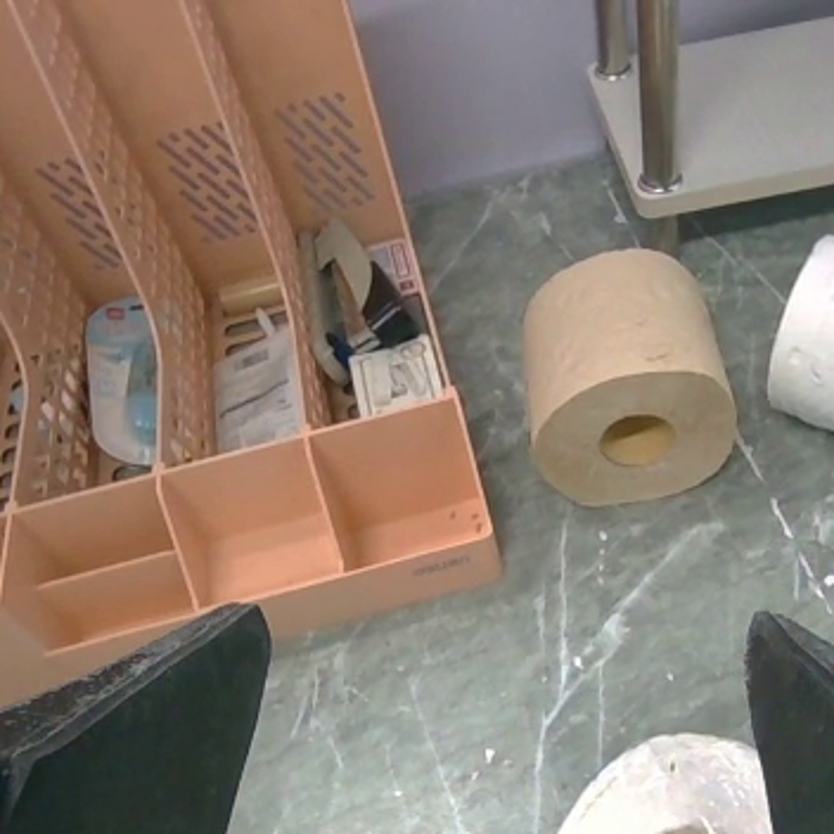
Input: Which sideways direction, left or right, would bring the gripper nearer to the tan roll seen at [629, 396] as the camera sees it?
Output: right
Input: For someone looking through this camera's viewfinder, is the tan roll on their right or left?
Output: right
